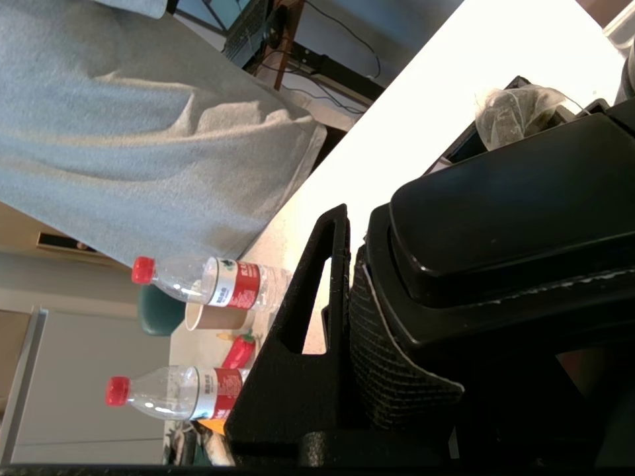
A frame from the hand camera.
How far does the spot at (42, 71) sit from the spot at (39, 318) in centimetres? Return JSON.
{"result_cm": 165.1}
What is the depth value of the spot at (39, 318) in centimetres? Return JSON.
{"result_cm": 189.0}
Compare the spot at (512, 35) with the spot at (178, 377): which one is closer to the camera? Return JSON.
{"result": "spot at (512, 35)"}
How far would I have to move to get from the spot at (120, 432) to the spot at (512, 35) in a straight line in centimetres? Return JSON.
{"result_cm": 199.8}
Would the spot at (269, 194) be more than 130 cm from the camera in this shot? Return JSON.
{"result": false}
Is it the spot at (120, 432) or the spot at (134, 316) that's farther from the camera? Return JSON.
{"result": "spot at (134, 316)"}
